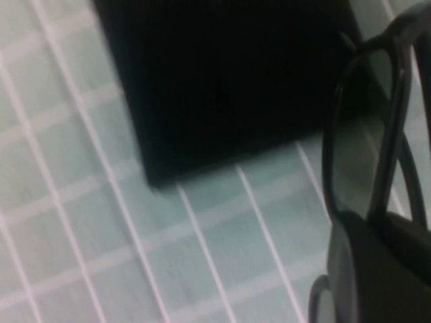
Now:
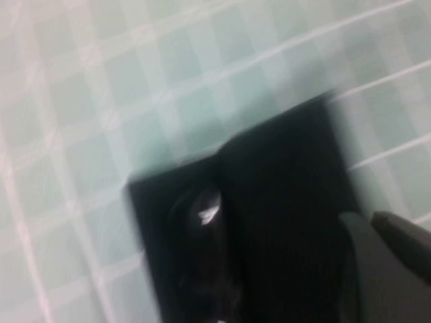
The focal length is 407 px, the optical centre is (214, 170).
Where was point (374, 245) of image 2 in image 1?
on the gripper
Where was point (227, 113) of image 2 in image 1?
out of view
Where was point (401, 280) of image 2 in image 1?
on the gripper
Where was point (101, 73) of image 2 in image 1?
out of view
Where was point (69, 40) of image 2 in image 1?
out of view
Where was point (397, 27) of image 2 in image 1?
out of view
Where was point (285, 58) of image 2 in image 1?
out of view
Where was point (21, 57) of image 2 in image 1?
out of view
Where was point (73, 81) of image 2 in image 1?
out of view
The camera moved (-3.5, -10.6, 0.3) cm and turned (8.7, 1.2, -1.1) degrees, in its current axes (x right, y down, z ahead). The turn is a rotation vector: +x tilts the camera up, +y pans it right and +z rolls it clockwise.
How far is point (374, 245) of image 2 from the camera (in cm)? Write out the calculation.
Same point in image 1: it moves with the camera, so can't triangulate
Depth by eye ≈ 8.6 cm
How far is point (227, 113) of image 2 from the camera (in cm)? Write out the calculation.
Same point in image 1: out of view, so can't triangulate
Depth by eye ≈ 28.8 cm
